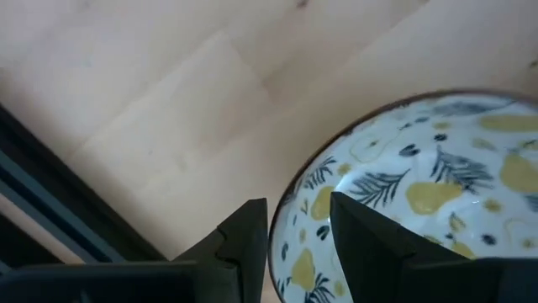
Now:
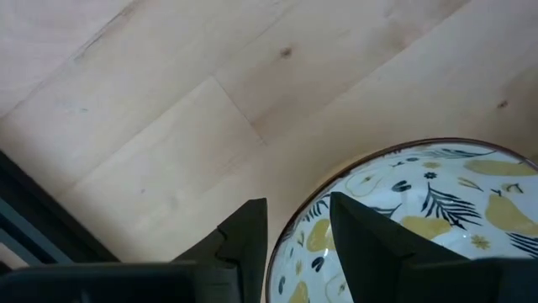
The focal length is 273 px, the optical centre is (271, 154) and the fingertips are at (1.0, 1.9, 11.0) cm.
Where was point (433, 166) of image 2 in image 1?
[443, 126]
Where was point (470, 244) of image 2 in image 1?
[482, 209]
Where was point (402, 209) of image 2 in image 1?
[410, 174]
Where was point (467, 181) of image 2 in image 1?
[481, 141]
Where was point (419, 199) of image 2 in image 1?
[428, 164]
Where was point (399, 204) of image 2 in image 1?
[407, 169]
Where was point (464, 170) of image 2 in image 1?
[478, 129]
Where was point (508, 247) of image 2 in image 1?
[523, 210]
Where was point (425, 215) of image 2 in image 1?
[435, 180]
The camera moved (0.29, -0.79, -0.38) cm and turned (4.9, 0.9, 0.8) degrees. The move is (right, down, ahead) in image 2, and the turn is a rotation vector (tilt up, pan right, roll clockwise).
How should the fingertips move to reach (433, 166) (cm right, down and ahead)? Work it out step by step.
Same point in image 1: (443, 126)
Lens distortion: small
With the camera's turn undone = (443, 126) rotated by (-4.9, -0.9, -0.8) degrees = (436, 147)
Parallax in y = 147 − 166 = -19 px
Pixels from centre = 147 − 154 = -7 px
Depth = (focal length × move down − pixels from centre × move ahead) / parallax = (273 × (-0.79) − (-7) × (-0.38)) / (-19) = (-215.67 − 2.66) / (-19) = -218.33 / (-19) = 11.5 cm
Right of the camera = (x − centre x) × depth / focal length = (433 − 271) × 11.5 / 273 = 6.8 cm
Down from the camera = (y − centre y) × depth / focal length = (166 − 154) × 11.5 / 273 = 0.5 cm
From the fingertips = (right, down, depth) − fingertips = (6.8, 0.5, 11.5) − (1.0, 1.9, 11.0) = (5.8, -1.4, 0.5) cm
Would closing now pinch that exact spot? no
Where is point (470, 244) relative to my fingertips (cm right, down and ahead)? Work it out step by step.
Same point in image 1: (482, 209)
Lens distortion: small
With the camera's turn undone = (482, 209) rotated by (-4.9, -0.9, -0.8) degrees = (480, 230)
Parallax in y = 230 − 244 = -14 px
Pixels from centre = 230 − 154 = 76 px
Depth = (focal length × move down − pixels from centre × move ahead) / parallax = (273 × (-0.79) − 76 × (-0.38)) / (-14) = (-215.67 − (-28.88)) / (-14) = -186.79 / (-14) = 13.3 cm
Right of the camera ≈ 9.8 cm
Down from the camera ≈ 4.5 cm
From the fingertips = (right, down, depth) − fingertips = (9.8, 4.5, 13.3) − (1.0, 1.9, 11.0) = (8.8, 2.6, 2.3) cm
Would closing now pinch that exact spot? no
